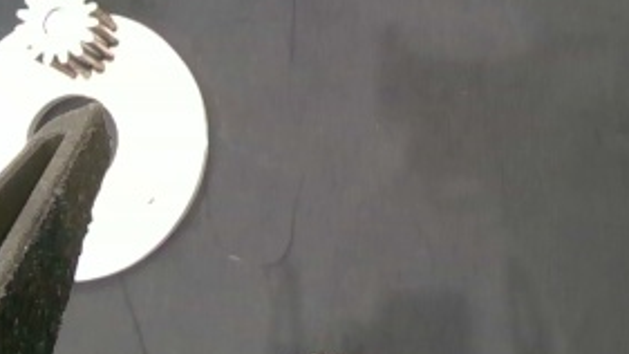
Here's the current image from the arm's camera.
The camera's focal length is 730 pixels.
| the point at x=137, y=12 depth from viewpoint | 0.382 meters |
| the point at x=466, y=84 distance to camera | 0.354 meters |
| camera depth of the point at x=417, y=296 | 0.343 meters |
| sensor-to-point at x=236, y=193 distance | 0.361 meters |
